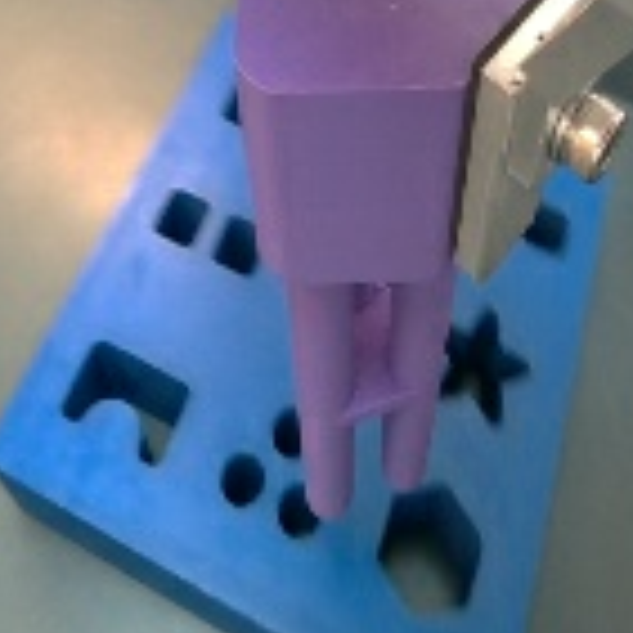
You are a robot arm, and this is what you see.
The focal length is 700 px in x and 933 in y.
camera depth of point [60, 415]:
31.2 centimetres
depth to point [20, 231]:
41.2 centimetres
the blue block at [186, 442] to point [87, 500] dist:
4.4 centimetres
depth at the blue block at [186, 442]:
30.6 centimetres
point [361, 2] observed depth:
12.8 centimetres
depth to point [87, 500]:
29.7 centimetres
spatial distance point [20, 231] to point [109, 204]:
5.2 centimetres
point [60, 83] distance from lens:
45.8 centimetres
